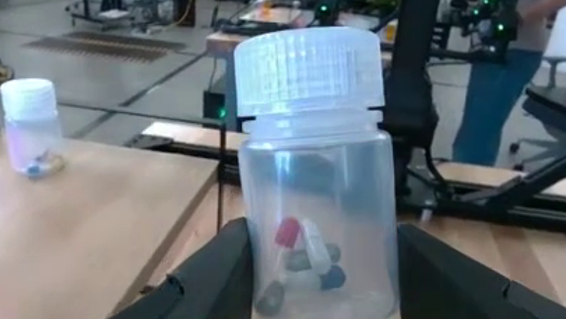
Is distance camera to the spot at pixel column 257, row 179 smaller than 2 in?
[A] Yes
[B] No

B

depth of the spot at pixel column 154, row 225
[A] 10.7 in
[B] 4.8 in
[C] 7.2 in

A

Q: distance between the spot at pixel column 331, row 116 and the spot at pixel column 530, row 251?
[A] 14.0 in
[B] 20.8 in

B

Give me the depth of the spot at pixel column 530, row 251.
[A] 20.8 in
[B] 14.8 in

A

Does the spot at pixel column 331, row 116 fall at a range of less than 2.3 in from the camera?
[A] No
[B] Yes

A

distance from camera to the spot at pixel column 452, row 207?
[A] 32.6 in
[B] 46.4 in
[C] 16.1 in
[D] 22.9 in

D

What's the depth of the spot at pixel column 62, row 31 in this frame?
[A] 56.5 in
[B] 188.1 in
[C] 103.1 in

B

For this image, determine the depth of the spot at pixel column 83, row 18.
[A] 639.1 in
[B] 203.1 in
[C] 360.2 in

B

